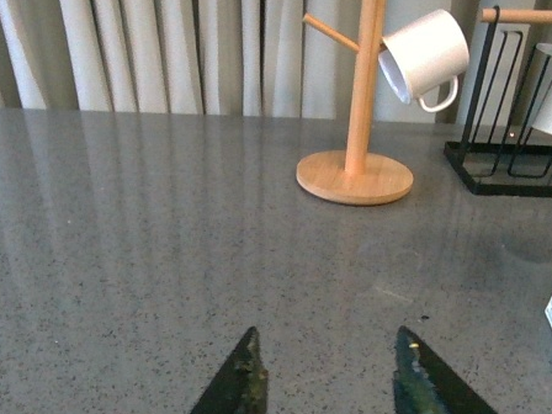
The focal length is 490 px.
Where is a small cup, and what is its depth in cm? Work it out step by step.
Position in the image: (425, 57)
Opposite edges: (390, 84), (467, 46)
Apparent span = sqrt((467 - 390)^2 + (84 - 46)^2) = 86 px
Real span: about 8.1 cm
Depth = focal length * real span / apparent span = 490 * 8.1 / 86 = 46.2 cm
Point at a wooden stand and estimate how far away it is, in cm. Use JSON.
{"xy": [357, 113], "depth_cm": 49.5}
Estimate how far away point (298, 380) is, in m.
0.29
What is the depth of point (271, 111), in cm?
74.7
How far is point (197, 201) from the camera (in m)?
0.49
